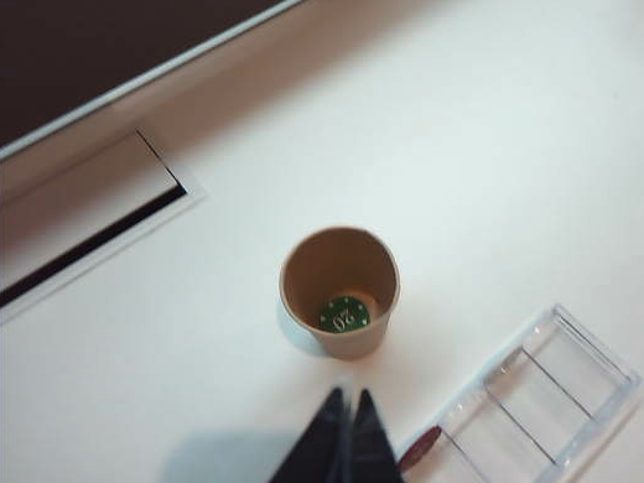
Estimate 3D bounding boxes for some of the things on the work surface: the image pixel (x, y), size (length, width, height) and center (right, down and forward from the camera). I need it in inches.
1. brown paper cup: [331, 263], [2.9, 2.8, 3.3], [0.7, 1.7, 15.7] in

